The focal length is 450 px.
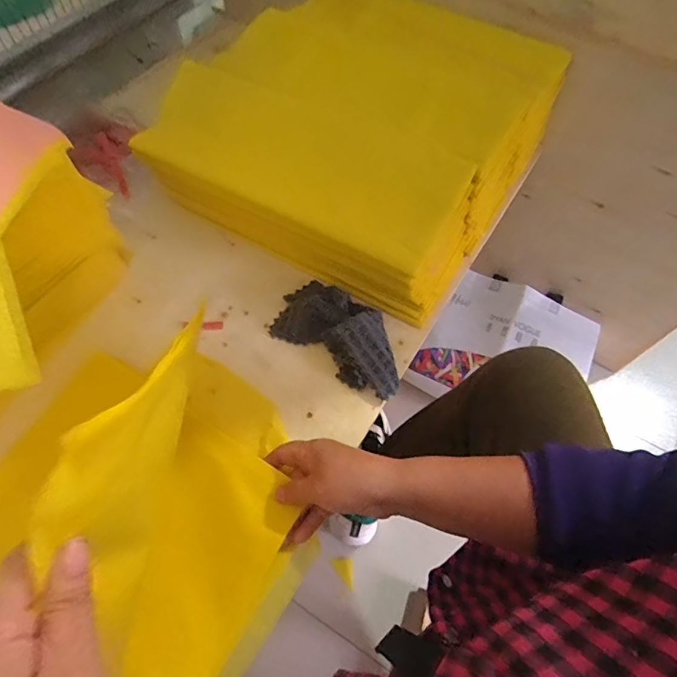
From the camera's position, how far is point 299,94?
638 millimetres

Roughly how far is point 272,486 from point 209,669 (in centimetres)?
15.1

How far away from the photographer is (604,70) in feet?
2.295

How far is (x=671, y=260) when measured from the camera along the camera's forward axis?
0.763 metres

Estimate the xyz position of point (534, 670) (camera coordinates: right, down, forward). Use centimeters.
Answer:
(9.3, 15.7, 21.4)

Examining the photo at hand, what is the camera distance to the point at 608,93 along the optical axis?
29.12 inches

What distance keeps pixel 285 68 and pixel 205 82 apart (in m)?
0.153

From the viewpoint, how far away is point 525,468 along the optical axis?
0.352m

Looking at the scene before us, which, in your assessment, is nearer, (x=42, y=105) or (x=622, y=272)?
(x=42, y=105)

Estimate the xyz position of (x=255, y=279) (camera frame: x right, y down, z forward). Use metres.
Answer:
(-0.105, -0.075, 0.572)

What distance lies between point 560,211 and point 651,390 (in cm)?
47.6

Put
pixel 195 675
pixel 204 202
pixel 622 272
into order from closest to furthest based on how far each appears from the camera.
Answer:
pixel 195 675
pixel 204 202
pixel 622 272

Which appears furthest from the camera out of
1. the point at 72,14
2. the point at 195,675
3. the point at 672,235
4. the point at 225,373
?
the point at 672,235

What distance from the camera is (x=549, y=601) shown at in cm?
25.6

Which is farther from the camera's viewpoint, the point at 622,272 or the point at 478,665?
the point at 622,272

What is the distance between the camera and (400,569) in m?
0.786

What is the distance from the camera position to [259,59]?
2.024 feet

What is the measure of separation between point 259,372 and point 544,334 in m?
0.592

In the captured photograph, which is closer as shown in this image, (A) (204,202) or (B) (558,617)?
(B) (558,617)

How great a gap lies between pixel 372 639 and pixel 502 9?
3.171 ft

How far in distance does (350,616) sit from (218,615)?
1.481 ft

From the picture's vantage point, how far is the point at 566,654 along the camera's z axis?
217mm

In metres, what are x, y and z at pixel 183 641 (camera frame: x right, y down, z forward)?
(-0.128, 0.251, 0.374)
